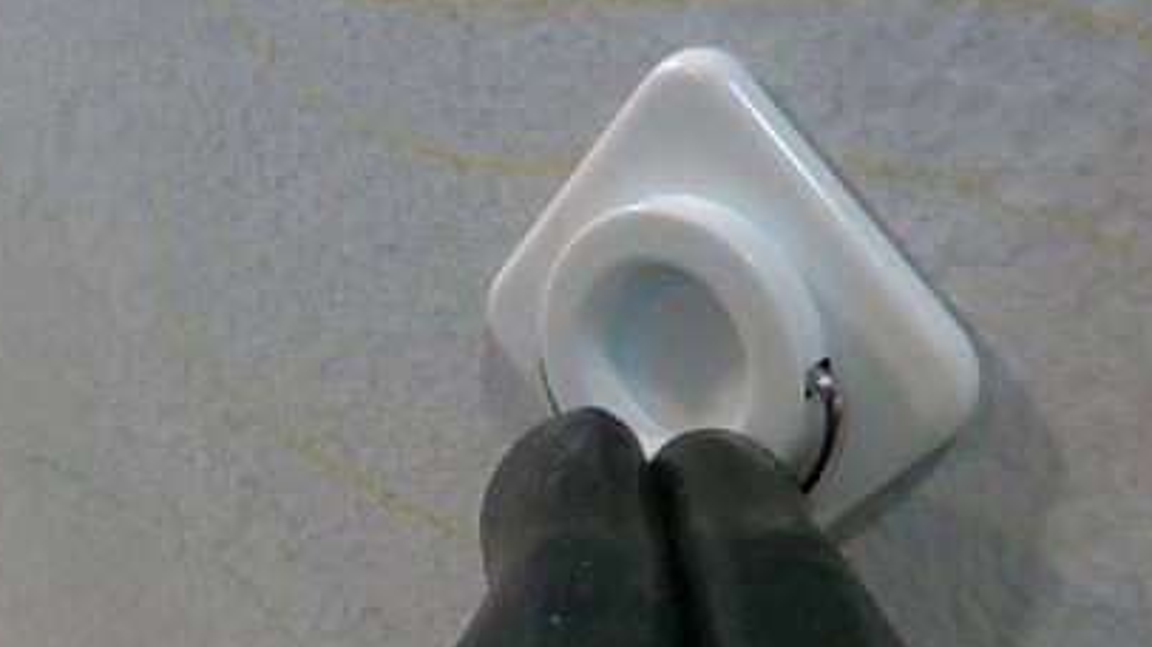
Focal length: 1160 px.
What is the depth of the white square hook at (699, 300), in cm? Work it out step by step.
True span ~ 4.5 cm
Opposite edges: (583, 161), (867, 501)
Span in pixels = sqrt((867 - 583)**2 + (501 - 161)**2) = 443 px
Depth = focal length * true span / span in pixels = 1160 * 4.5 / 443 = 11.8 cm
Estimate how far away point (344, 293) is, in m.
0.156
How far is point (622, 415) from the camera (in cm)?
12.1
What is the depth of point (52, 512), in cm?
24.2
